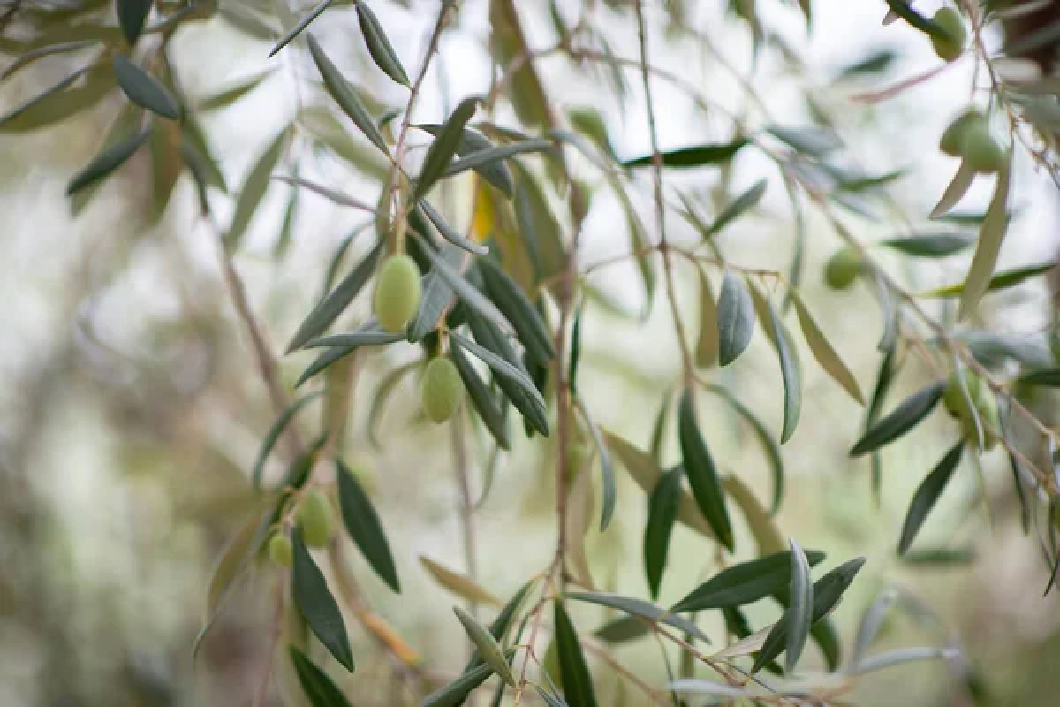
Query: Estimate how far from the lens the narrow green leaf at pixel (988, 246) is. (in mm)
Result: 410
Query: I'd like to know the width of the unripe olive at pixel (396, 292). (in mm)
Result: 12
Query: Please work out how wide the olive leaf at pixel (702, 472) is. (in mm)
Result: 10
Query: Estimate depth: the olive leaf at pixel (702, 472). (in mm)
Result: 476
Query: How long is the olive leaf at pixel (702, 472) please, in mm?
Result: 56
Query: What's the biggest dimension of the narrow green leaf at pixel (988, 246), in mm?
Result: 48
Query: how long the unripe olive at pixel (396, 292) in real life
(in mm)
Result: 20
